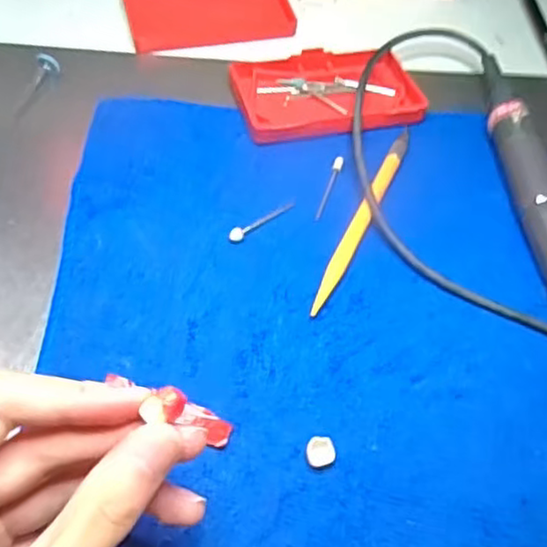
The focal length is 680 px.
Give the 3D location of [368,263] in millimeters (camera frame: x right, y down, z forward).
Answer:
(48, -5, 343)

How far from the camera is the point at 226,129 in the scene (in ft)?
1.27

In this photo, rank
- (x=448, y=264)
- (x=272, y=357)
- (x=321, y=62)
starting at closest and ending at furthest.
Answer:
(x=272, y=357), (x=448, y=264), (x=321, y=62)

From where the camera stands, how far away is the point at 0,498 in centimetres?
22.1

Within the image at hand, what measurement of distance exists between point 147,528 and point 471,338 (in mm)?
168

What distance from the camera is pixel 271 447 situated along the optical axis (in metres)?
0.29

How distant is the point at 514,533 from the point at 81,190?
0.842 ft

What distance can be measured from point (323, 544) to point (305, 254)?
0.14m

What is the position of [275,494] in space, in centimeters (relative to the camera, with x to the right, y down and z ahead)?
(0.1, 8.9, 27.8)

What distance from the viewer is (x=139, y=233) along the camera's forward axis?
341 mm

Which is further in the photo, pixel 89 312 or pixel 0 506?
pixel 89 312

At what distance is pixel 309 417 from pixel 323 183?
13.4cm

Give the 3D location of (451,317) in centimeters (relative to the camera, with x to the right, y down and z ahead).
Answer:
(8.7, 2.1, 33.0)

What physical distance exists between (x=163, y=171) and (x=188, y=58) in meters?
0.11

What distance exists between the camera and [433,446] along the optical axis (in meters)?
0.29

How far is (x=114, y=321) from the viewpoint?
0.31 m

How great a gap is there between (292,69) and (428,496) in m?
0.26

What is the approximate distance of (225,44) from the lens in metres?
0.44

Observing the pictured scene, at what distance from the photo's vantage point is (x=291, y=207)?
14.13 inches

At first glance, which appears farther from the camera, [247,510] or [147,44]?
[147,44]

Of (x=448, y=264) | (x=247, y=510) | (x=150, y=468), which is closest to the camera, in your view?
(x=150, y=468)

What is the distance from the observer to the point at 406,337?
323 mm

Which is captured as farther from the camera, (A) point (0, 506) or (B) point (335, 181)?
(B) point (335, 181)
